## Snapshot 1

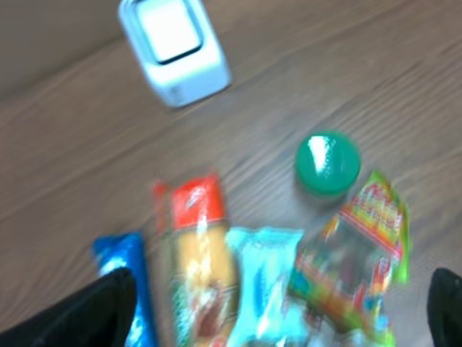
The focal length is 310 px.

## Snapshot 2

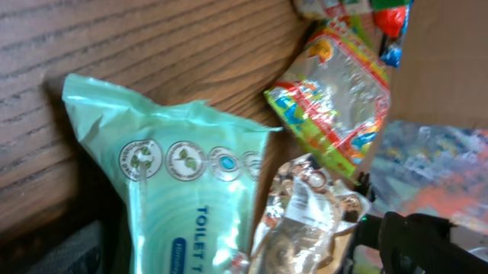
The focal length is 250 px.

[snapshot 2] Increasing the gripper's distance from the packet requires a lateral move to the left.
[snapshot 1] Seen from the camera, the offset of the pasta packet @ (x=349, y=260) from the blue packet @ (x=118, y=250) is 10.1 inches right, 0.1 inches down and 1.2 inches back.
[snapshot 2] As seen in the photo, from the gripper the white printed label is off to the right.
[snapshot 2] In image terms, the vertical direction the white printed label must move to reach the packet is up.
